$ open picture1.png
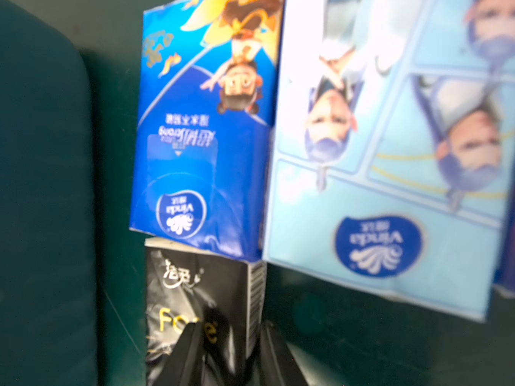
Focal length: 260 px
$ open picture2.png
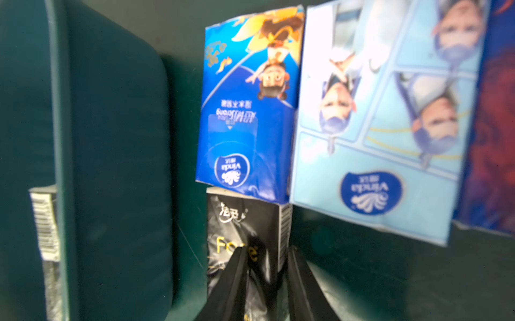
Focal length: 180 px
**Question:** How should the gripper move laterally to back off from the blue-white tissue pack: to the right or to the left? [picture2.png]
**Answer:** left

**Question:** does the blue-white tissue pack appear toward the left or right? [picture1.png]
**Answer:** right

